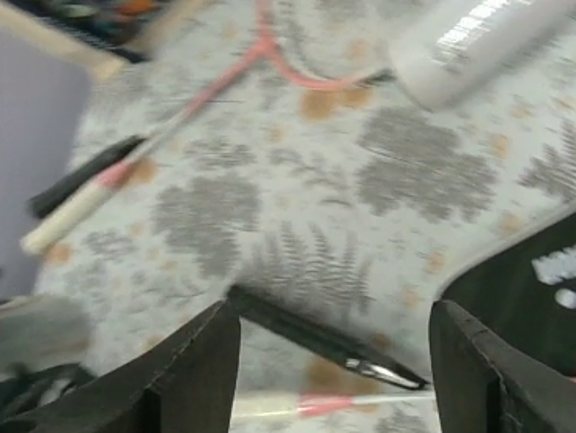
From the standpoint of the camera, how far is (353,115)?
0.525m

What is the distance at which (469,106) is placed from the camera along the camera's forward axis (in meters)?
0.455

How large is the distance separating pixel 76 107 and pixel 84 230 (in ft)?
0.609

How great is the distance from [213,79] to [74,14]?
0.505ft

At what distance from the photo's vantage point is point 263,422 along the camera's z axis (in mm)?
528

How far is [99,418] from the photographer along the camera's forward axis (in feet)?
0.266

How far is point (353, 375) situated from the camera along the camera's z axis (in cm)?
47.7

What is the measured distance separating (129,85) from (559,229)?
1.767ft

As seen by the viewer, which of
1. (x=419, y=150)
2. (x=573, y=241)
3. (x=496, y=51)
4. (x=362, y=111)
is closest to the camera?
(x=573, y=241)

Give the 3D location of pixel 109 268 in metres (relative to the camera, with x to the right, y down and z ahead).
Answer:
(-0.201, 0.059, 0.712)

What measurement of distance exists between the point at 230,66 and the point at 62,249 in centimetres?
32.6

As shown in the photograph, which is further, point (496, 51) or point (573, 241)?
point (496, 51)

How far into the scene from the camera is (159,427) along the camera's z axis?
0.287 feet

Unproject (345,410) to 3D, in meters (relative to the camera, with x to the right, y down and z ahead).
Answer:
(0.045, 0.152, 0.478)

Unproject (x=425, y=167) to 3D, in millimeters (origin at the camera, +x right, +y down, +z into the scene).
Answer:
(106, -37, 470)

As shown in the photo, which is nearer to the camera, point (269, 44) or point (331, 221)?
point (331, 221)

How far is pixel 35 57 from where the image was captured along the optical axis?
2.611 ft

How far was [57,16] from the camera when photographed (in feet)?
2.138

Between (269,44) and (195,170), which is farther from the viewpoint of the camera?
(195,170)

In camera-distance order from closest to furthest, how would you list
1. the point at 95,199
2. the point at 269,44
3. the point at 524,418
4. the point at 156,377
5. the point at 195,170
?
the point at 524,418 → the point at 156,377 → the point at 269,44 → the point at 195,170 → the point at 95,199

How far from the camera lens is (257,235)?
0.573 metres

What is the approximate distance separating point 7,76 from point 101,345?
0.349 metres

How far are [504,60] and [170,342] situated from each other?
37.2cm
